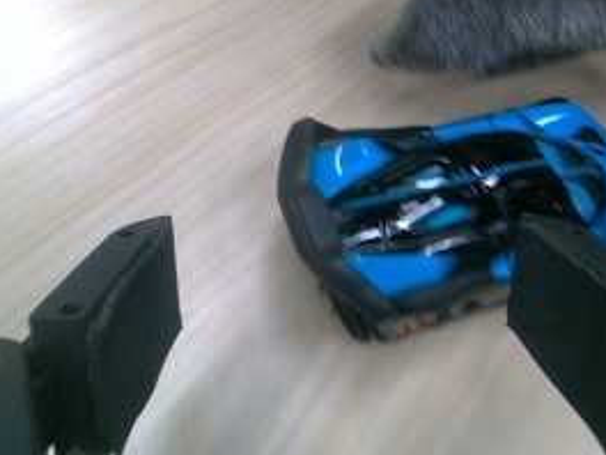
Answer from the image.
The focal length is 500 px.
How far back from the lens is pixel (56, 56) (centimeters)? Maybe 19.7 centimeters.
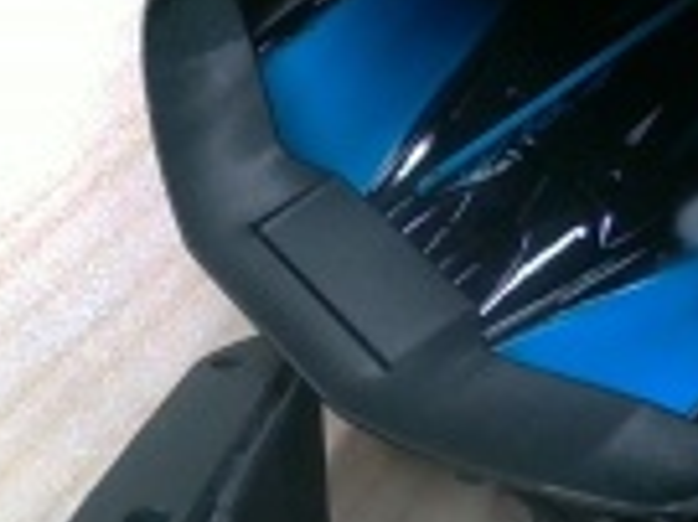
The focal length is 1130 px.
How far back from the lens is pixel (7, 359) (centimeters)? Maybe 12.5 centimeters.
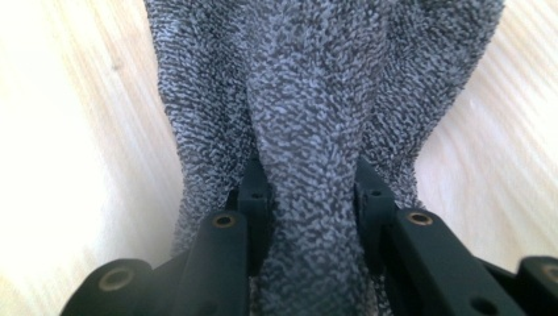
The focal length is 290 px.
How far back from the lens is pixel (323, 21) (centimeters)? Maybe 8.2 centimeters.
